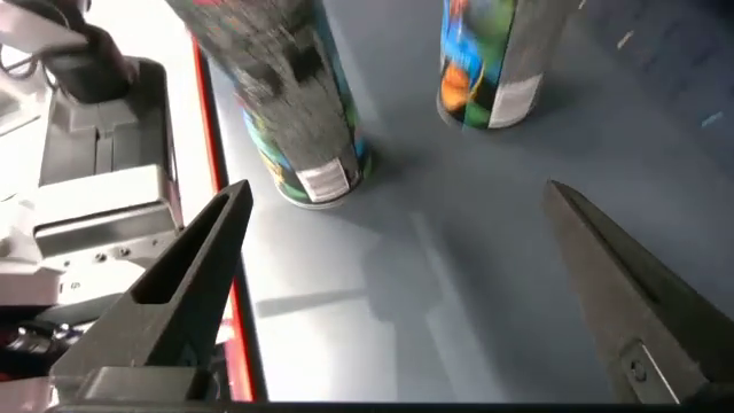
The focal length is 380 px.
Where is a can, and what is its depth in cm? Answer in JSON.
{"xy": [266, 39], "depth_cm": 12.9}
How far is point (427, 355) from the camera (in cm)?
19.9
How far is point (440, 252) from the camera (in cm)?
22.2
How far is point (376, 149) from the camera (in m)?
0.260
